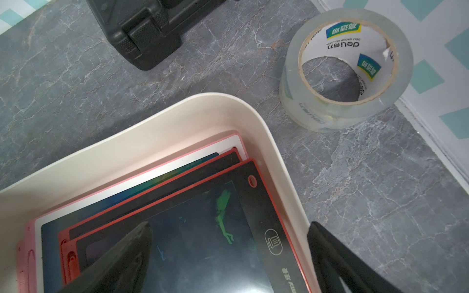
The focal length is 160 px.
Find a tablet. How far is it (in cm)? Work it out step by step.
Location: (228, 159)
Opposite edges: (58, 239), (238, 153)
Apparent size = sqrt((238 - 58)**2 + (239 - 153)**2) = 199 px
True size ~ 22.7 cm
Distance = focal length * true size / apparent size = 160 * 22.7 / 199 = 18.3 cm
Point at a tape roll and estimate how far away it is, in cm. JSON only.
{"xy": [355, 36], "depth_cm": 16.4}
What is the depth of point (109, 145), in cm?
15.0
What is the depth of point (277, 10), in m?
0.225
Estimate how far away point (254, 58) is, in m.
0.217
